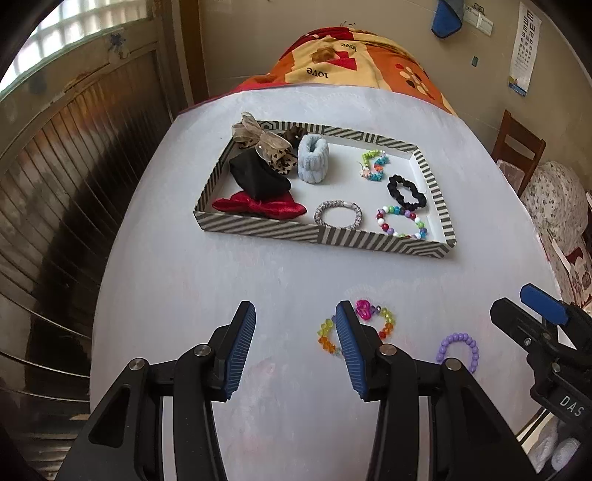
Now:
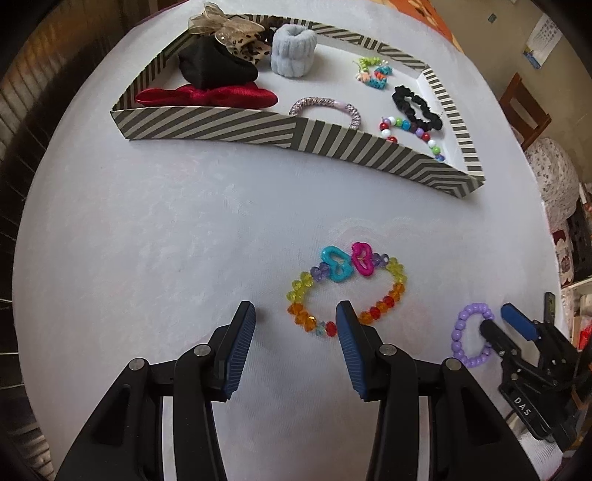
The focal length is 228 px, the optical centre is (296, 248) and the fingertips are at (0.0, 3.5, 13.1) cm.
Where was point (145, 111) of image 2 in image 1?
[221, 217]
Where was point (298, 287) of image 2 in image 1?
[324, 327]
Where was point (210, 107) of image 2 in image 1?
[265, 219]
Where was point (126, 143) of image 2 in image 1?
[202, 232]
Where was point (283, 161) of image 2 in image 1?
[313, 252]
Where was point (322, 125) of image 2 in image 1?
[334, 230]
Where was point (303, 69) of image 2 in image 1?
[321, 176]
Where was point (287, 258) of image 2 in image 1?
[317, 311]
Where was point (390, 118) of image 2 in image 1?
[384, 208]
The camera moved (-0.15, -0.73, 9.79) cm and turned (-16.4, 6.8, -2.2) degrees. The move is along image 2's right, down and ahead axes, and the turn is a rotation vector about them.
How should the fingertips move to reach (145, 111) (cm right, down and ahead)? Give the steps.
Same point in image 1: (221, 217)
Lens distortion: too large to triangulate
Depth ≈ 11.3 cm
Right of the camera ≈ -10.6 cm
Down from the camera ≈ -9.6 cm
Offset = (right, down, depth) - fingertips = (-10.6, -9.6, 11.3) - (0.0, 3.5, 13.1) = (-10.6, -13.1, -1.8) cm
Between the fingers? no
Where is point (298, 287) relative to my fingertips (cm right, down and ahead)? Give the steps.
Same point in image 1: (324, 327)
Lens distortion: too large to triangulate
Depth ≈ 13.1 cm
Right of the camera = (x - centre x) × depth / focal length = (298 - 296) × 13.1 / 228 = 0.1 cm
Down from the camera = (y - centre y) × depth / focal length = (287 - 248) × 13.1 / 228 = 2.2 cm
Offset = (right, down, depth) - fingertips = (0.1, 2.2, 13.1) - (0.0, 3.5, 13.1) = (0.1, -1.3, 0.0) cm
Between the fingers? maybe
